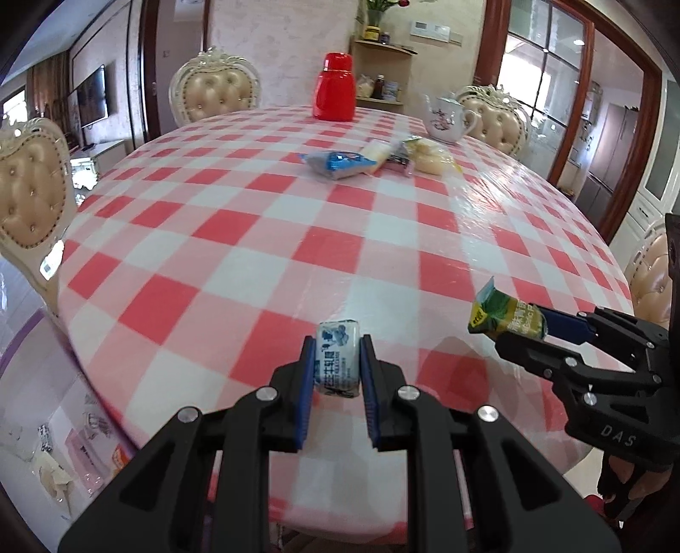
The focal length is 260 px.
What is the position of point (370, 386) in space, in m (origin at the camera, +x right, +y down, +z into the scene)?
(0.011, 0.037, 0.086)

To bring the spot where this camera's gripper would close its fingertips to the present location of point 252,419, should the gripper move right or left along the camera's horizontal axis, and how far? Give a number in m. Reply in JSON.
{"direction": "left", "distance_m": 0.025}

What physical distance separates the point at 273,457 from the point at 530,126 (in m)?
1.725

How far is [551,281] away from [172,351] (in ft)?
1.289

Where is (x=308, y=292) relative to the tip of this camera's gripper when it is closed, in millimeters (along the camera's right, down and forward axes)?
(-23, -25, 66)

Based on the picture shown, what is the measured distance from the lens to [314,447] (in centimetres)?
11.8

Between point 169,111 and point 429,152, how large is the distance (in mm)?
2818

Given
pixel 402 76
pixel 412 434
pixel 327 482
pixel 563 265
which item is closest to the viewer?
pixel 412 434

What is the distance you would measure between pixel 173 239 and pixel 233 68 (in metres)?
1.417

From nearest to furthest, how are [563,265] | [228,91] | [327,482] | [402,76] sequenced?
[327,482] → [563,265] → [228,91] → [402,76]

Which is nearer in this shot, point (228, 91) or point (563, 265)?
point (563, 265)

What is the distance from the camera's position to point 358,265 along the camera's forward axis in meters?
0.225

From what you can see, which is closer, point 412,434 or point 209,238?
point 412,434

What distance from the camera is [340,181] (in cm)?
35.4

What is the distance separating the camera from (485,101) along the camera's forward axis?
3.656 feet

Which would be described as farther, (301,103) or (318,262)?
(301,103)

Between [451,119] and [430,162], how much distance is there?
0.390m

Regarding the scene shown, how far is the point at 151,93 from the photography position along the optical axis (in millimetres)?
1503

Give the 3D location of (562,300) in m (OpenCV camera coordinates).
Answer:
(0.263, 0.024, 0.224)

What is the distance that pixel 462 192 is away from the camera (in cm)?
39.6

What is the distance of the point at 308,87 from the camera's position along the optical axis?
120.6 centimetres

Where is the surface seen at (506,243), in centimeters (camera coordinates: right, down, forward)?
(22.1, -4.8, 29.2)

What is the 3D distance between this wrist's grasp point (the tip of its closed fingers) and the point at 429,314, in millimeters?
94

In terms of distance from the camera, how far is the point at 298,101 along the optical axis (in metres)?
1.279

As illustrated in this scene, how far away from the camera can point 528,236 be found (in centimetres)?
32.0

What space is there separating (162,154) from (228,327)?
20.11 inches

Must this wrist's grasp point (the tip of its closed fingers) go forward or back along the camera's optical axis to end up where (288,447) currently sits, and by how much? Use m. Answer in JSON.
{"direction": "back", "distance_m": 0.065}
